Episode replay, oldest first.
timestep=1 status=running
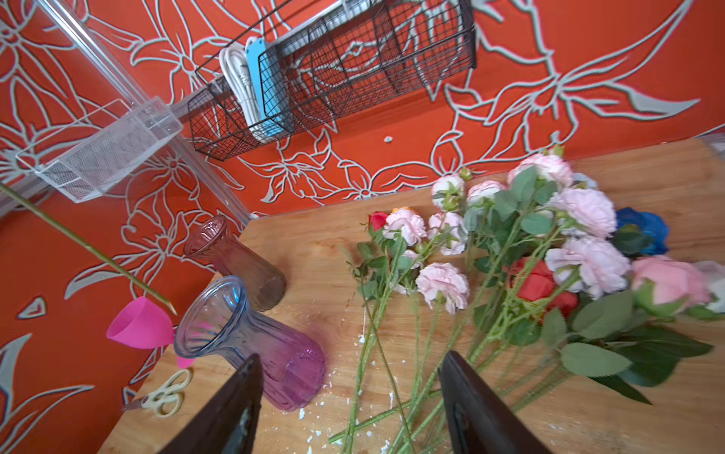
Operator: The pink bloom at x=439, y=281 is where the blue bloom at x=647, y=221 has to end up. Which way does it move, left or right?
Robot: Left.
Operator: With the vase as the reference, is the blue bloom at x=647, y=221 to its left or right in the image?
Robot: Right.
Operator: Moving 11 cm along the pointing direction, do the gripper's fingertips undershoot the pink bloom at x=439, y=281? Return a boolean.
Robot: True
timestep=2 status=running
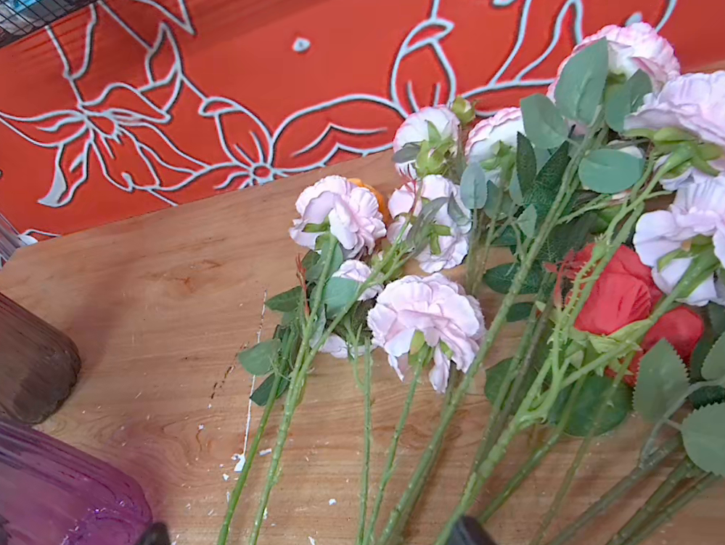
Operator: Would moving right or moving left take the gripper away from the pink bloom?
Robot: Left.
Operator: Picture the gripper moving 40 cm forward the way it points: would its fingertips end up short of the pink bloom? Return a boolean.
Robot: False
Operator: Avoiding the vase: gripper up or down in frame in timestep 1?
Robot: Up.
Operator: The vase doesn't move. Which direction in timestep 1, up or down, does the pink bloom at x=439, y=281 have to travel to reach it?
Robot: Down.
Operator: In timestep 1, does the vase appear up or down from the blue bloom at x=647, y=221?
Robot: Down.
